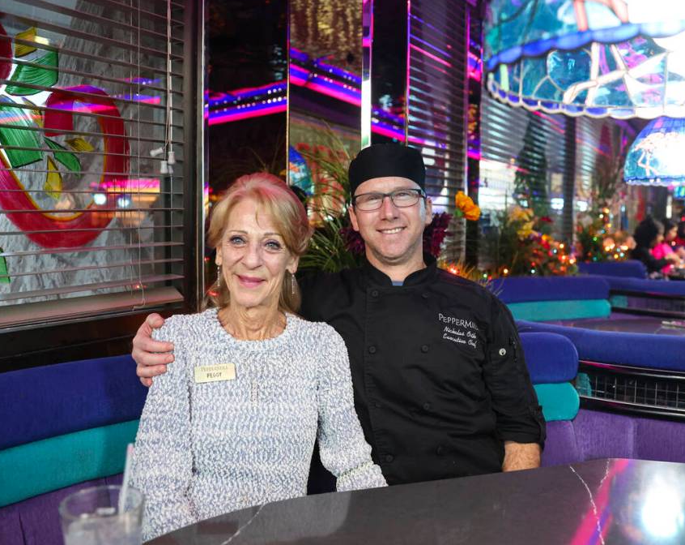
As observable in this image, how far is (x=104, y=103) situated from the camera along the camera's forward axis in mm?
2447

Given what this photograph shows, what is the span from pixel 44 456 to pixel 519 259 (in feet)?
16.0

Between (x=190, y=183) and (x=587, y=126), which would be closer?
(x=190, y=183)

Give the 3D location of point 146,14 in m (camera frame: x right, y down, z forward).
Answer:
(-0.69, -0.90, 2.51)

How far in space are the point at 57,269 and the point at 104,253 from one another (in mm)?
301

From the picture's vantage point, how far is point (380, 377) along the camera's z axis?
6.91ft

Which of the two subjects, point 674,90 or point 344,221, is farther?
point 674,90

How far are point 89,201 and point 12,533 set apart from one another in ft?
3.82

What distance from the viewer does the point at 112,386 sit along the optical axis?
190 centimetres

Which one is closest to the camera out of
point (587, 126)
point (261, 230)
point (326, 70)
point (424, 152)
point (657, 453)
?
point (261, 230)

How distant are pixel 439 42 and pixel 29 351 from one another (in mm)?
4407

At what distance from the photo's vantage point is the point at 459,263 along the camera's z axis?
15.1 feet

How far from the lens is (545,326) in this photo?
10.9 feet

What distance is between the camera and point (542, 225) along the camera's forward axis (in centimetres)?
731

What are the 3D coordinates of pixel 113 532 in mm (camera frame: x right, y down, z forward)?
(-252, 285, 772)

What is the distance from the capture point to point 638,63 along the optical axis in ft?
13.5

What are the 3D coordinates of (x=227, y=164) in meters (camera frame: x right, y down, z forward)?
(-0.47, -0.44, 2.90)

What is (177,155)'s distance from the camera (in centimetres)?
273

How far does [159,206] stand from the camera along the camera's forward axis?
2.71 m

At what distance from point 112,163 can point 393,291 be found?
3.61 ft

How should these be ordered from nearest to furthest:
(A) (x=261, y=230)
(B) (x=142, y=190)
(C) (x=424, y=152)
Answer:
(A) (x=261, y=230) < (B) (x=142, y=190) < (C) (x=424, y=152)

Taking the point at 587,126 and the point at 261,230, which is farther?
the point at 587,126

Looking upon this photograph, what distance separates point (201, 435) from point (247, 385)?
0.50 feet
